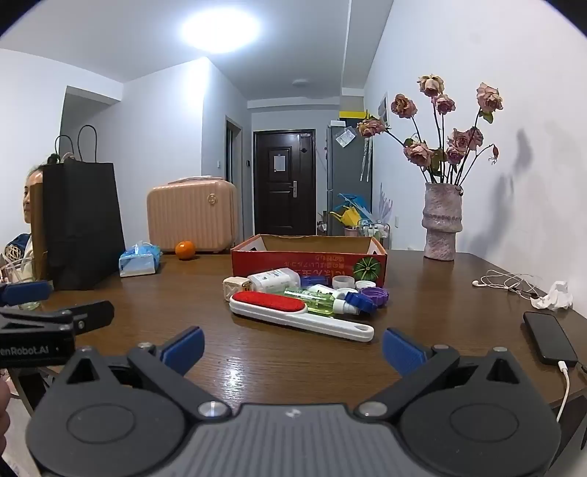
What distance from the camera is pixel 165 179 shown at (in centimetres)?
293.1

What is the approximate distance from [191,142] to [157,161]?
0.503 meters

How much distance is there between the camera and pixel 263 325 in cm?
40.5

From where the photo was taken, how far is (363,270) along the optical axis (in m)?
0.545

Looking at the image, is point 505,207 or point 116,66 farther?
point 116,66

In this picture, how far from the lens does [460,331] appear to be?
35.5cm

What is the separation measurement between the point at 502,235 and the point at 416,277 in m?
0.394

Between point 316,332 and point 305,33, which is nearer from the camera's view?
point 316,332

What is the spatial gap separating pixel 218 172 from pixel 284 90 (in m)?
1.939

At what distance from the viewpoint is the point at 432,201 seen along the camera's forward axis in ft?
2.458

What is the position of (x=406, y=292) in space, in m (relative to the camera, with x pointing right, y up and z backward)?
(0.227, -0.060, -0.522)

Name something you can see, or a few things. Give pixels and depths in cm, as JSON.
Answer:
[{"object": "lint brush", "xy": [294, 316], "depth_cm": 38.3}]

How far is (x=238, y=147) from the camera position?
4.216 meters

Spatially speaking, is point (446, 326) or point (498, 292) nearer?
point (446, 326)

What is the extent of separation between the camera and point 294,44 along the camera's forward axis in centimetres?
243.1

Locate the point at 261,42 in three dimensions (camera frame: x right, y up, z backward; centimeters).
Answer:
(-38.5, 251.5, -235.8)

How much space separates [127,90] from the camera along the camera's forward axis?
265.9 cm

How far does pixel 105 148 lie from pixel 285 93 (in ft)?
9.985
